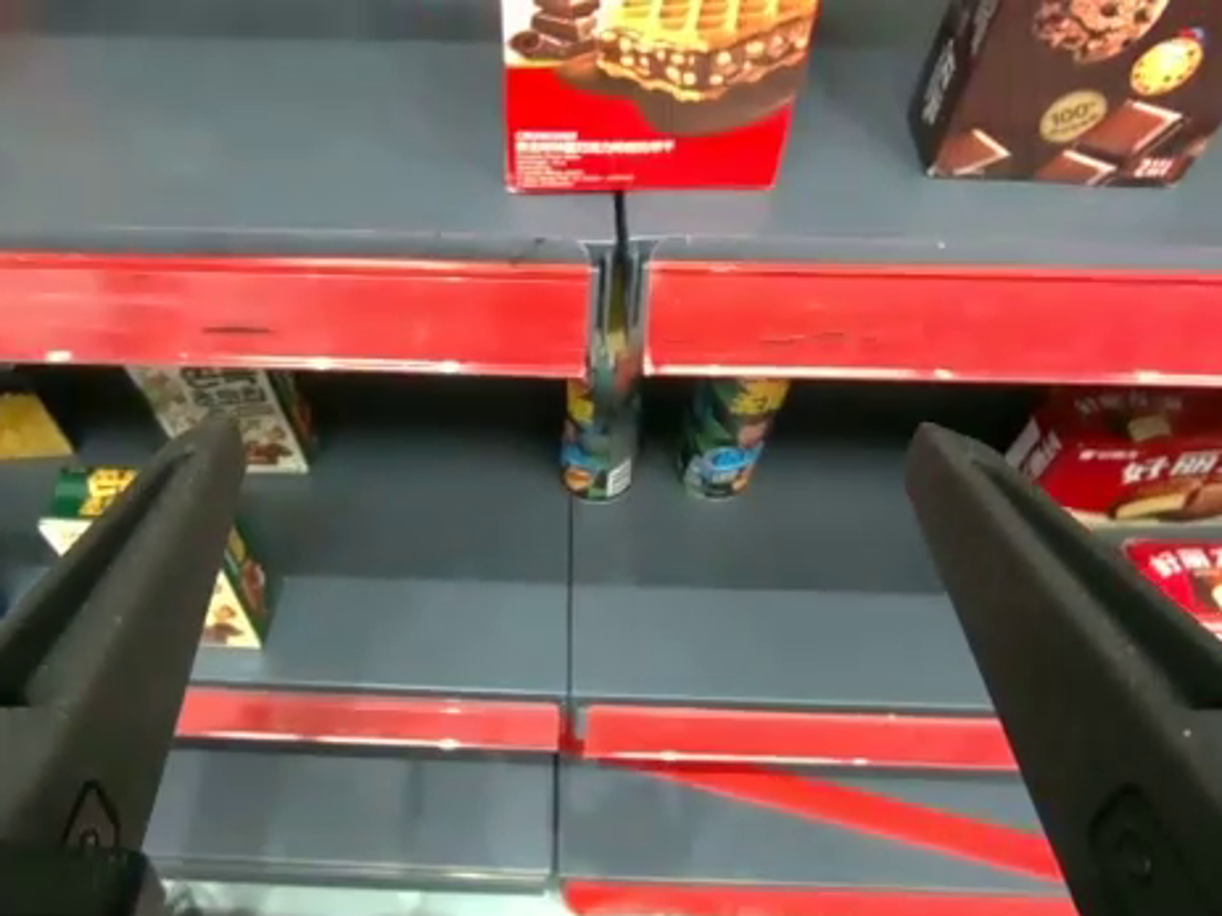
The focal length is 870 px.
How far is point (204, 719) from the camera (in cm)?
66.9
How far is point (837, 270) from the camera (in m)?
0.303
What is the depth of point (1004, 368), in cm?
32.3
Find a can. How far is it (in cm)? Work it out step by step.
Pixel: (737, 405)
Opposite edges: (687, 420), (763, 445)
Span in pixels = sqrt((763 - 687)^2 + (445 - 420)^2) = 80 px
Physical span ≈ 6.3 cm
Distance from the camera = focal length * physical span / span in pixels = 870 * 6.3 / 80 = 68.5 cm
